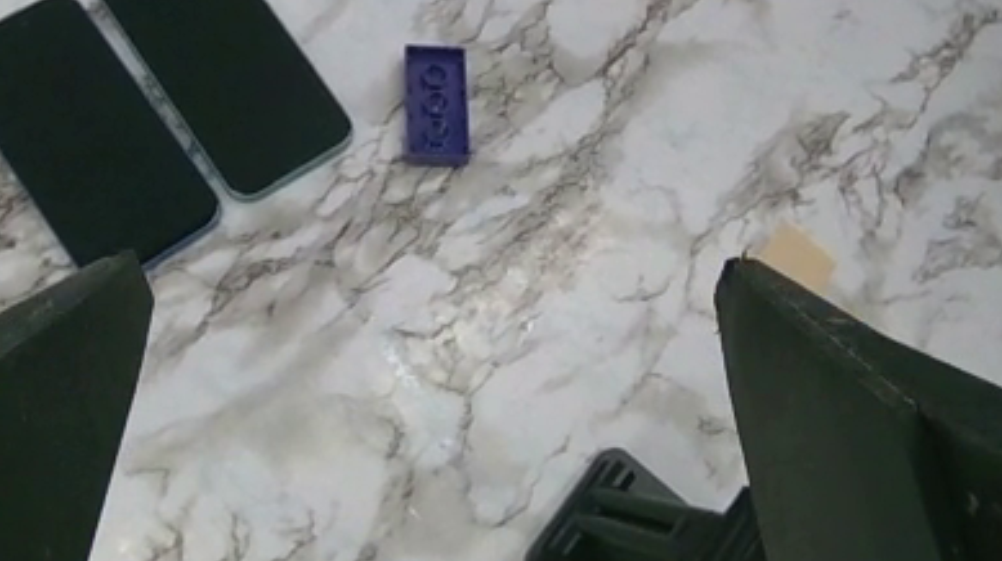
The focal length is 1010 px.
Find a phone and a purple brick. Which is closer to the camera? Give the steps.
Phone: at (109, 173), depth ≈ 47.3 cm
Purple brick: at (434, 70), depth ≈ 52.6 cm
Compare the depths: 47.3 < 52.6
Closer: phone
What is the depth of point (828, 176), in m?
0.556
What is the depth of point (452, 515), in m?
0.447
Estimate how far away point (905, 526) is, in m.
0.087
